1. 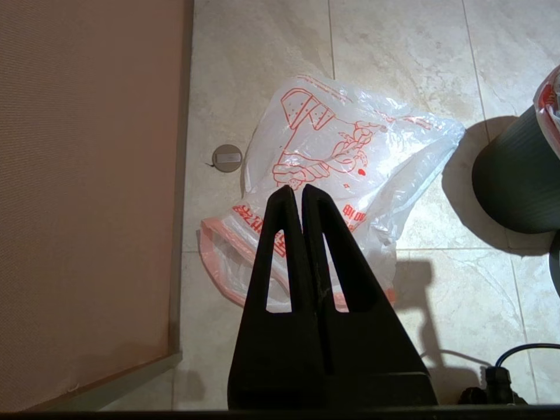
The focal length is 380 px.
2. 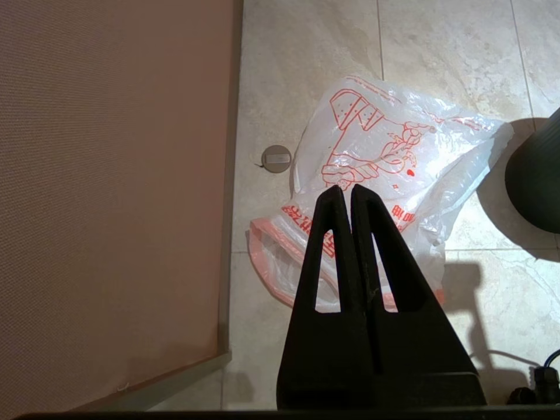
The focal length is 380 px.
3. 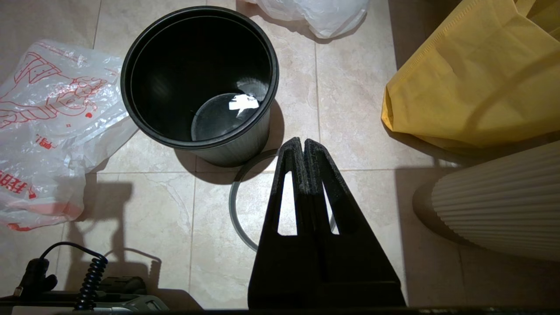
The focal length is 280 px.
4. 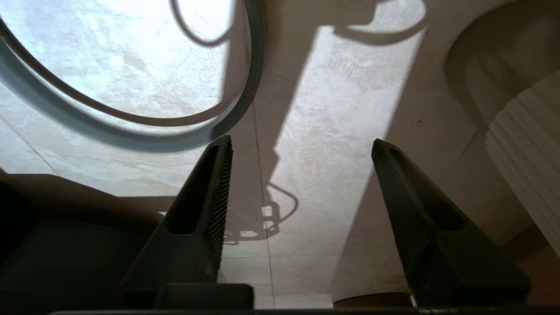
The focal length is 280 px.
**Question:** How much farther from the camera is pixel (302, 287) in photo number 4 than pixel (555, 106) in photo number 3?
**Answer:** 48.2 cm.

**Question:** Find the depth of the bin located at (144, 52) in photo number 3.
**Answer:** ~48.6 cm.

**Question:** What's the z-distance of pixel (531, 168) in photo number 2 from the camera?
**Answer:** ~61.7 cm.

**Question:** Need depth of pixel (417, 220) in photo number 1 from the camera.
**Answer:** ~72.2 cm.

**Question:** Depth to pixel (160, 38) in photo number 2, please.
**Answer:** ~43.8 cm.

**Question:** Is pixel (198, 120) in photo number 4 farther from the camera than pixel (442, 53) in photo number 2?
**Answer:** No.

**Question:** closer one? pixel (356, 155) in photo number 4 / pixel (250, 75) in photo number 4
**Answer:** Pixel (250, 75) in photo number 4.

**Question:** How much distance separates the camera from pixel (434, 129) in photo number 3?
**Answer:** ~56.5 cm.

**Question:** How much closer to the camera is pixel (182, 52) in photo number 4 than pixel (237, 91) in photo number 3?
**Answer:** 43.4 cm.

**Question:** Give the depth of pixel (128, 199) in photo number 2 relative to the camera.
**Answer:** ~37.0 cm.

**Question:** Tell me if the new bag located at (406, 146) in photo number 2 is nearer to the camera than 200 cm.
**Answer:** Yes.

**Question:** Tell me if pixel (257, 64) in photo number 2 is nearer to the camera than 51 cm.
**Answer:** No.

